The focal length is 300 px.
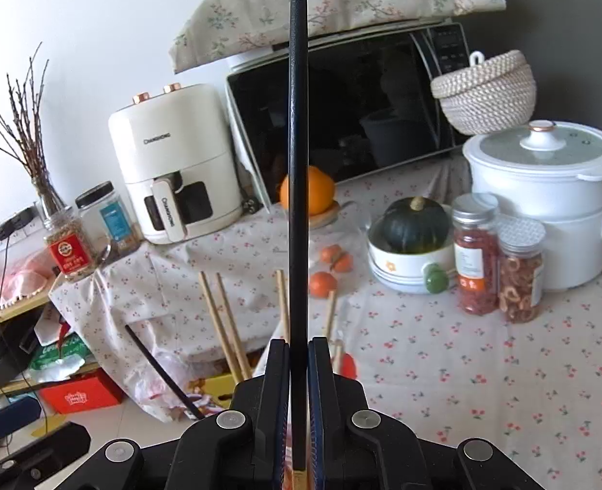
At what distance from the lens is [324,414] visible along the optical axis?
0.08m

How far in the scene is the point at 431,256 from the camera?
0.45 meters

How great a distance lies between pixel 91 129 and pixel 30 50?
32.8 cm

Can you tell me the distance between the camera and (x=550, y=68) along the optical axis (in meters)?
0.53

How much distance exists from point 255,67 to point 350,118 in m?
0.19

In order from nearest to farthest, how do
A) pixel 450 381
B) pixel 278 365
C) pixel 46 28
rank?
1. pixel 278 365
2. pixel 450 381
3. pixel 46 28

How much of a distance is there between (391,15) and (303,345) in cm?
59.6

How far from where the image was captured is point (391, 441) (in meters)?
0.07

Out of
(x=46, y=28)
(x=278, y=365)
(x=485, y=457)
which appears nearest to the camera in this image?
(x=485, y=457)

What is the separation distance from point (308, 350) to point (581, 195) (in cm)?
38.5

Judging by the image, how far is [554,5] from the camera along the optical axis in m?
0.44

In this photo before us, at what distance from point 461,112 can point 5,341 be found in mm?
1179

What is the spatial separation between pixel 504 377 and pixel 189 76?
0.86m

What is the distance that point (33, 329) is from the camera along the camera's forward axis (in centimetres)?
81.1

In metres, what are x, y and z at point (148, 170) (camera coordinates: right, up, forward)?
(-0.289, 0.142, 0.627)

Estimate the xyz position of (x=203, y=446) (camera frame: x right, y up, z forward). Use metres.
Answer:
(-0.021, -0.044, 0.067)

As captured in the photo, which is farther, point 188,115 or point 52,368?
point 52,368

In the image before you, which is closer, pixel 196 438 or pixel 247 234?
pixel 196 438

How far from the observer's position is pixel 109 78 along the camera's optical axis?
0.75m

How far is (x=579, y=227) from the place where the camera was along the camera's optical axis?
13.04 inches

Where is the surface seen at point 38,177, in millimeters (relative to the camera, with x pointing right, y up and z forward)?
(-687, 179, 737)

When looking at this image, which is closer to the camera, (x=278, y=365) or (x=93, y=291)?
(x=278, y=365)

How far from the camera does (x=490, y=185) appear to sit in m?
0.39
